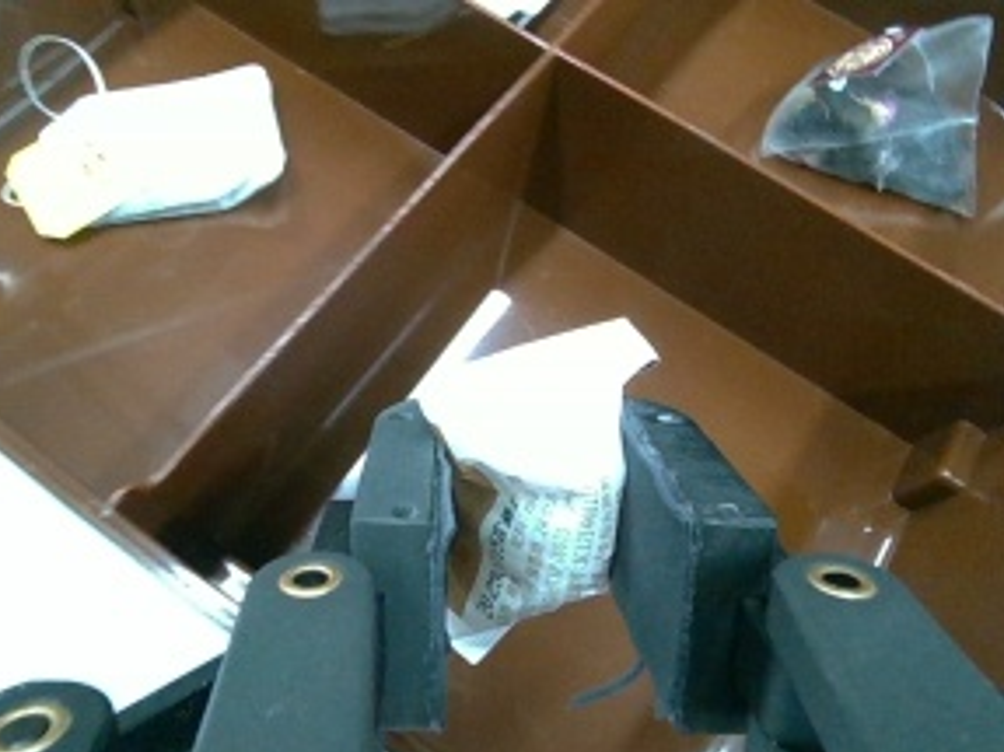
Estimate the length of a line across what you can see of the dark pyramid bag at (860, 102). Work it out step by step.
Actual size ~ 4.7 cm
Edge pixels: (786, 95), (977, 115)
Apparent size = sqrt((977 - 786)**2 + (115 - 95)**2) = 192 px
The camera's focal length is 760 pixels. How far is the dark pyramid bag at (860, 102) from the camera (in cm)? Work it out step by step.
Distance = focal length * actual size / apparent size = 760 * 4.7 / 192 = 18.6 cm
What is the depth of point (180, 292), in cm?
18.3
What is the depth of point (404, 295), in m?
0.164
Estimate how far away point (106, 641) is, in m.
0.156
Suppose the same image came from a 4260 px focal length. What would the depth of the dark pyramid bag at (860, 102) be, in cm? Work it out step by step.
Distance = focal length * actual size / apparent size = 4260 * 4.7 / 192 = 104.3 cm
